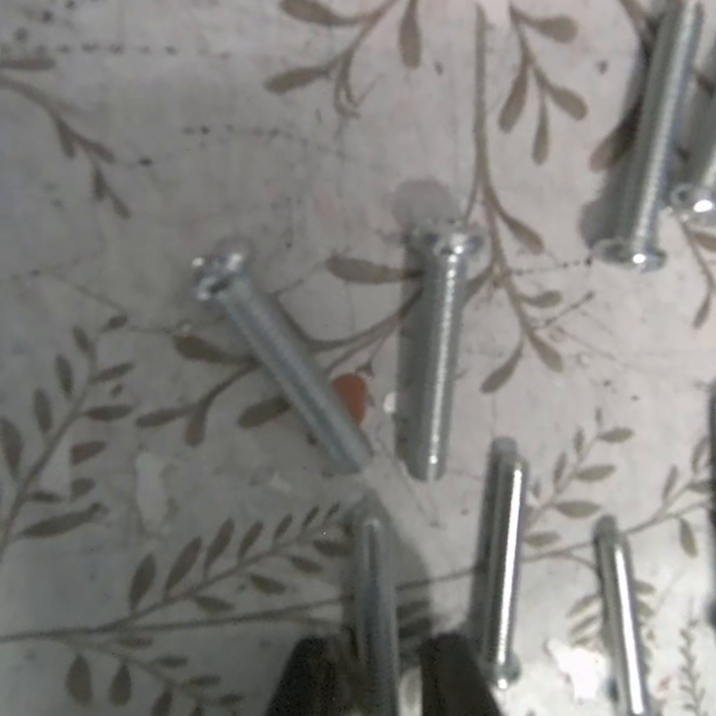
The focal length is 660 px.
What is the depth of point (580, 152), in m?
0.085
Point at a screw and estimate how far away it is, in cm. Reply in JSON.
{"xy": [224, 272], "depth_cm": 7.6}
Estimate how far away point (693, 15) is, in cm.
8.3
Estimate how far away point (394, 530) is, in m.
0.089
